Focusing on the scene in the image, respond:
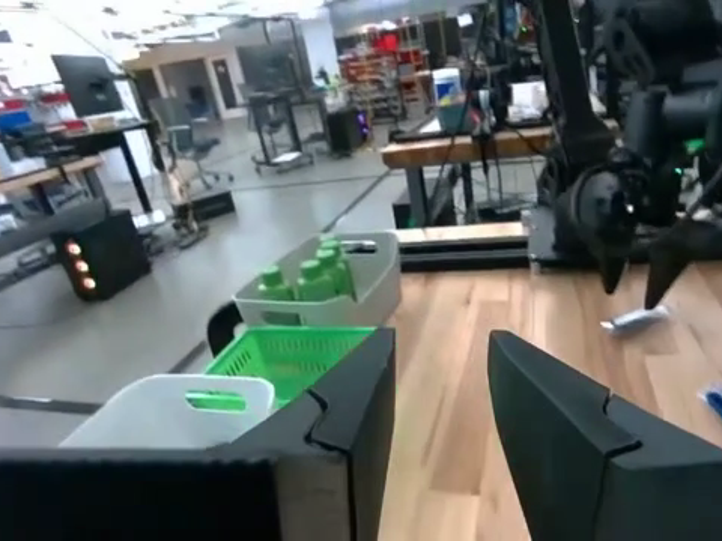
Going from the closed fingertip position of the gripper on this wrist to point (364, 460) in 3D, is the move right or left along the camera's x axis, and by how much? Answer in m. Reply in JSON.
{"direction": "left", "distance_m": 0.019}

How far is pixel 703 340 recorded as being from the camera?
0.436 metres

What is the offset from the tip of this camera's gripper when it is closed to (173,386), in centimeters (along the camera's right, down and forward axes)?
(-17.2, 7.6, 30.4)

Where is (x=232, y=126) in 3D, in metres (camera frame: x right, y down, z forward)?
(-1.333, -1.505, 5.241)

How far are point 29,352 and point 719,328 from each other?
3.320m

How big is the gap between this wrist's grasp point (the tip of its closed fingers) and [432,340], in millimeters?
436

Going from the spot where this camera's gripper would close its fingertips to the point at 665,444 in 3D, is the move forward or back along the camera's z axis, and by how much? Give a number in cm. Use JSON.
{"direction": "back", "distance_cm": 5.2}

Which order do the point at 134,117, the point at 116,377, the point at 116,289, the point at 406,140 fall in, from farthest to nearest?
the point at 134,117 → the point at 116,289 → the point at 116,377 → the point at 406,140

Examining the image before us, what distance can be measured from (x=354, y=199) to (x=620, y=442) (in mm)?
4214

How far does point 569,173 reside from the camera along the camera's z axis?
1.833 ft

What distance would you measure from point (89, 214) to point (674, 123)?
12.661ft

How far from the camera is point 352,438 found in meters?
0.062

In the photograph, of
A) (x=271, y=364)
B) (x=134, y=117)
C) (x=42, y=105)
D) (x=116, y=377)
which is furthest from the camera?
(x=134, y=117)

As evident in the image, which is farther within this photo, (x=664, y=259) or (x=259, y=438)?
(x=664, y=259)

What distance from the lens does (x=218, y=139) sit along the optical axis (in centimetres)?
519.6

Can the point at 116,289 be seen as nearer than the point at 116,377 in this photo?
No

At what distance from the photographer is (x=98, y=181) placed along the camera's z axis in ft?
13.202

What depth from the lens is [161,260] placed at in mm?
3977

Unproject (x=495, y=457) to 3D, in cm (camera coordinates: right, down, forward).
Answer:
(10.4, 14.4, 36.6)

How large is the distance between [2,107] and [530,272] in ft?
13.672

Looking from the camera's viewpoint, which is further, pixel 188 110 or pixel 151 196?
pixel 188 110

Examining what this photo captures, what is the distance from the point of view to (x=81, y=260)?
3330mm

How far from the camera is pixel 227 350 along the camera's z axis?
0.489m

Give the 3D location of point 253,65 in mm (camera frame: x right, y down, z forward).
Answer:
(-1085, -2096, 5084)

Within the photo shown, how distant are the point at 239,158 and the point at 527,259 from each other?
198.28 inches

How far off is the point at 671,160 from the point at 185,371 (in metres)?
2.288

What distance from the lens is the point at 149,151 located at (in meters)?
4.380
